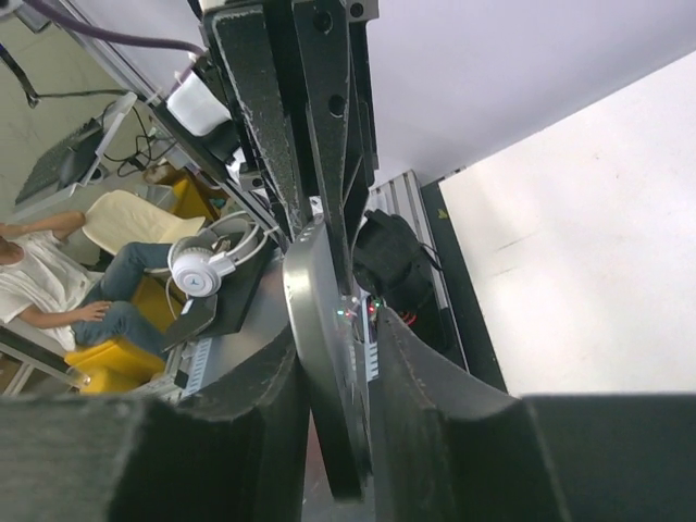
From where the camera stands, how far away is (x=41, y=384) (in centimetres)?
239.0

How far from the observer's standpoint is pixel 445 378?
0.279 feet

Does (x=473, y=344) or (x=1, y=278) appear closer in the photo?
(x=473, y=344)

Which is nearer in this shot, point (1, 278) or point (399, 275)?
point (399, 275)

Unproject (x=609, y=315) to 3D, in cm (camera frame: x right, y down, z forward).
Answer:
(26.6, 5.0, 43.1)

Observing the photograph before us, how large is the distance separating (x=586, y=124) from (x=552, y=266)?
10.58 inches

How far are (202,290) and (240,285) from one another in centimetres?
7.7

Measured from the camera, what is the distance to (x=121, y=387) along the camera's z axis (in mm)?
2050

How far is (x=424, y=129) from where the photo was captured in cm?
75.9

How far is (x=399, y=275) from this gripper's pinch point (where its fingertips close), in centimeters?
36.1

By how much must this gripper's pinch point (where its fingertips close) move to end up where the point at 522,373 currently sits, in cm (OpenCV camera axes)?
(18.3, 9.5, 29.3)

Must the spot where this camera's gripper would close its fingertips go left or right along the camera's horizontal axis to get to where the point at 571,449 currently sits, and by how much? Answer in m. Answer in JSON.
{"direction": "right", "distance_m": 0.018}

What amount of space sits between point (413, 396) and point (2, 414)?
61mm

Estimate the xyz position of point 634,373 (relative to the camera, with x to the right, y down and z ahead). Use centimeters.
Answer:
(26.2, 9.8, 38.5)

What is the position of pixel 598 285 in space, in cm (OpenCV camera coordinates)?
(27.1, 2.1, 45.8)

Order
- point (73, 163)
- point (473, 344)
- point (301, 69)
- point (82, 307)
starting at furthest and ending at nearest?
point (82, 307) > point (73, 163) > point (473, 344) > point (301, 69)

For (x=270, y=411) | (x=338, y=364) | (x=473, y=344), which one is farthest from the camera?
(x=473, y=344)

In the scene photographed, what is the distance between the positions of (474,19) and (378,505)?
0.672 m

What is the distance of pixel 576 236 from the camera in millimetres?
513

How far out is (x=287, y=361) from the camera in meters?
0.099

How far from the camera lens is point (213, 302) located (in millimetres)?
827

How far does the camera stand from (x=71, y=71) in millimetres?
2718

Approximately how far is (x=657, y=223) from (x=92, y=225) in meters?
2.401

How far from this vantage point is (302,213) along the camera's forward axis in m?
0.188

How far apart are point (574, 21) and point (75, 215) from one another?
7.550 ft

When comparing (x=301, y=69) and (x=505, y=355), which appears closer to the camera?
(x=301, y=69)

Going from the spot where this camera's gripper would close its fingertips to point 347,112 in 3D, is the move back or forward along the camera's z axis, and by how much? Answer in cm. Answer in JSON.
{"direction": "forward", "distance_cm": 2.5}
